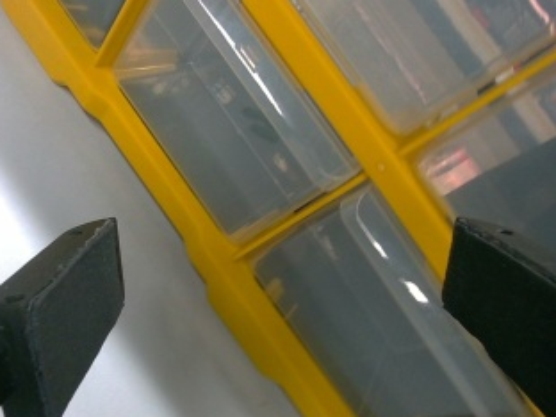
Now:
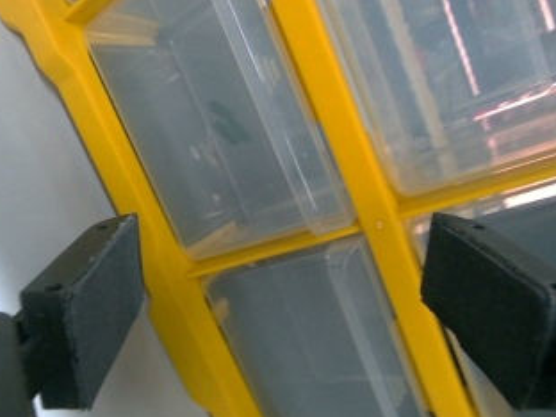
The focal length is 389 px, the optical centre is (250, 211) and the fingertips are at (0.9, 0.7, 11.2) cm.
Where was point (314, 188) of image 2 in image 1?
[312, 145]
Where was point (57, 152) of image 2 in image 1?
[110, 174]
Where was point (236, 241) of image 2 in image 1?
[270, 219]
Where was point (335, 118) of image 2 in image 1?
[317, 80]
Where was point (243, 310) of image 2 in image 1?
[292, 283]
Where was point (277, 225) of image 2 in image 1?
[296, 193]
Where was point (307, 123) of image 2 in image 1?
[294, 92]
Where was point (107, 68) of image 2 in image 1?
[136, 96]
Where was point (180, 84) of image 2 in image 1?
[206, 97]
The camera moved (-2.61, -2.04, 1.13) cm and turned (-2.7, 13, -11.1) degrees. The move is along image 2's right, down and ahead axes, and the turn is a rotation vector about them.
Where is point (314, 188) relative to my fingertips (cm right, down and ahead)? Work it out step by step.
Same point in image 1: (312, 145)
Lens distortion: small
Without the rotation = (312, 145) rotated by (2.7, -13, 11.1) degrees = (237, 132)
Shift in x = 237 - 314 = -77 px
Pixels from centre = 237 - 250 = -13 px
Depth = (focal length × move right - pixels from centre × move ahead) / shift = (389 × (-2.61) - (-13) × 1.13) / (-77) = (-1015.29 - (-14.69)) / (-77) = -1000.6 / (-77) = 13.0 cm
Right of the camera = (x - centre x) × depth / focal length = (314 - 250) × 13.0 / 389 = 2.1 cm
Down from the camera = (y - centre y) × depth / focal length = (188 - 211) × 13.0 / 389 = -0.8 cm
From the fingertips = (right, down, depth) - fingertips = (2.1, -0.8, 13.0) - (0.9, 0.7, 11.2) = (1.2, -1.5, 1.8) cm
Would the fingertips close on that exact spot? no
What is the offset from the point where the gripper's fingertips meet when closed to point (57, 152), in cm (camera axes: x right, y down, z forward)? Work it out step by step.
Same point in image 1: (110, 174)
Lens distortion: small
Without the rotation = (110, 174) rotated by (2.7, -13, 11.1) degrees = (12, 111)
Shift in x = 12 - 57 = -45 px
Pixels from centre = 12 - 250 = -238 px
Depth = (focal length × move right - pixels from centre × move ahead) / shift = (389 × (-2.61) - (-238) × 1.13) / (-45) = (-1015.29 - (-268.94)) / (-45) = -746.35 / (-45) = 16.6 cm
Right of the camera = (x - centre x) × depth / focal length = (57 - 250) × 16.6 / 389 = -8.2 cm
Down from the camera = (y - centre y) × depth / focal length = (152 - 211) × 16.6 / 389 = -2.5 cm
From the fingertips = (right, down, depth) - fingertips = (-8.2, -2.5, 16.6) - (0.9, 0.7, 11.2) = (-9.1, -3.2, 5.4) cm
Would the fingertips close on that exact spot? no
